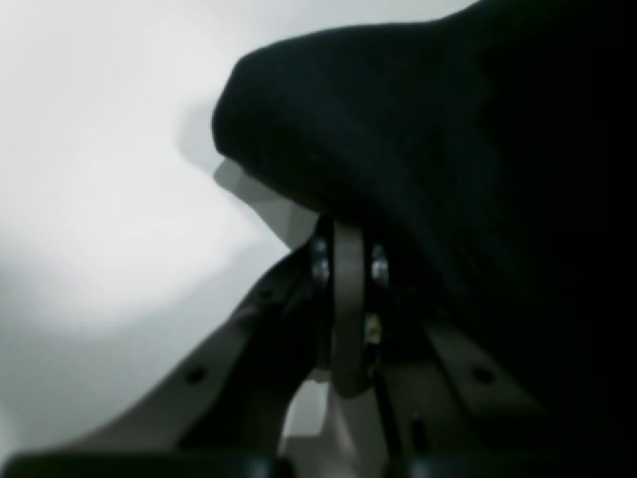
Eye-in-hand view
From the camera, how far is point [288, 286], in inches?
The depth is 3.5 inches.
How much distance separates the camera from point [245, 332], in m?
0.073 meters, roughly.
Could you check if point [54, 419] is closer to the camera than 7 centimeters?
No.
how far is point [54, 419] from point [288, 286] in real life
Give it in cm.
Roughly 8.1 centimeters.
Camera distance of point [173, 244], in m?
The camera is 0.114 meters from point [173, 244].
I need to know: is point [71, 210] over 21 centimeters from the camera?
No.
